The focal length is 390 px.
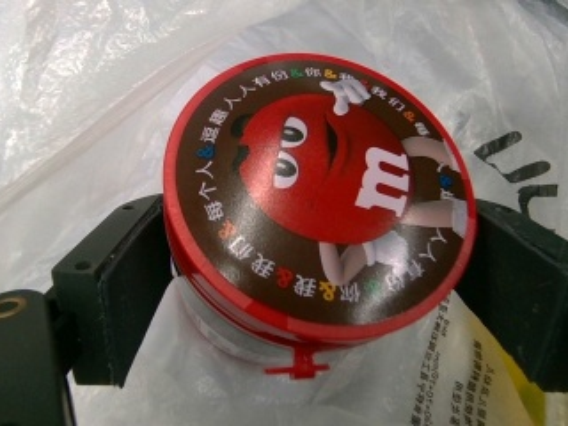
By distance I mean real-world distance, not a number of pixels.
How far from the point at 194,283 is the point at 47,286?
0.09m

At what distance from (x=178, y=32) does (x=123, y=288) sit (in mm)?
156

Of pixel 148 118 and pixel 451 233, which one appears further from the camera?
pixel 148 118

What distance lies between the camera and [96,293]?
6.2cm

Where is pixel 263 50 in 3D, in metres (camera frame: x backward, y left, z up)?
(-0.185, 0.010, 0.079)

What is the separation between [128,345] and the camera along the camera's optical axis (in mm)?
71

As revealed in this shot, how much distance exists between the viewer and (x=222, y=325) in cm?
7.5

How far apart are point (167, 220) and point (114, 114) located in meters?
0.12

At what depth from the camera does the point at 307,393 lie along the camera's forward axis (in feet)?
0.41

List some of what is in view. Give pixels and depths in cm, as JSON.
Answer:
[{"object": "red cartoon lid", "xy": [320, 194], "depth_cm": 7.2}]

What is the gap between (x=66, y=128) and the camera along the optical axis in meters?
0.15

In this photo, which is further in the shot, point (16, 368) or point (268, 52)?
point (268, 52)

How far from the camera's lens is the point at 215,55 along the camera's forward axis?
18.2cm

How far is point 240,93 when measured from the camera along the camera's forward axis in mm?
80

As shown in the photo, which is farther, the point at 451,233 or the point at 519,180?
the point at 519,180

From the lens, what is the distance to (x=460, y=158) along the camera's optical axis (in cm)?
8.2

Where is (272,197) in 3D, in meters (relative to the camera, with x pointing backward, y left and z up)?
(-0.070, 0.002, 0.003)

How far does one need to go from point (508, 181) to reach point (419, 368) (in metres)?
0.08
